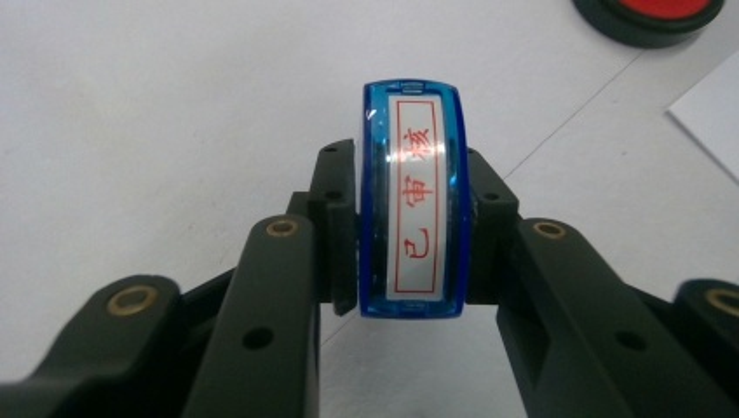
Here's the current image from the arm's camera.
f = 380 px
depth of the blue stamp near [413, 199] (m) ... 0.08
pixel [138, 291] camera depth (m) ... 0.06
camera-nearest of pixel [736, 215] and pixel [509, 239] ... pixel [509, 239]
